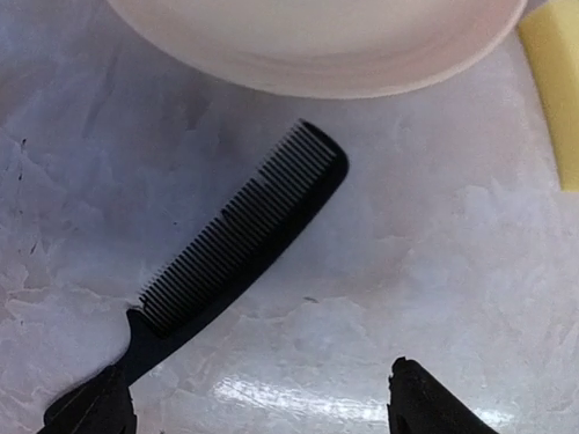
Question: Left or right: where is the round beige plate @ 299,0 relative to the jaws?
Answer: Right, as far as I can tell.

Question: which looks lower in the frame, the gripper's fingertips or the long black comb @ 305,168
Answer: In the frame, the gripper's fingertips appear lower than the long black comb @ 305,168.

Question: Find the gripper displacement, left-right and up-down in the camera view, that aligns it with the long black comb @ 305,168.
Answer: Move 0.7in right and 0.9in up to align with the long black comb @ 305,168.

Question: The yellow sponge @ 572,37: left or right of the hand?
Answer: The answer is right.

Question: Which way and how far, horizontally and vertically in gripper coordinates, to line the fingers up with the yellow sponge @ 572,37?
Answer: The sideways and vertical offset from the gripper's axis to the yellow sponge @ 572,37 is 5.1in right and 3.4in up.

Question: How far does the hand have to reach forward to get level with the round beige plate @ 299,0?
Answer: 4.3in more.

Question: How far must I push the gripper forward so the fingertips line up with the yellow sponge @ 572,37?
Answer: It's 3.0in.

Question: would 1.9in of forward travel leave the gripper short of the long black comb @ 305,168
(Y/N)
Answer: Y

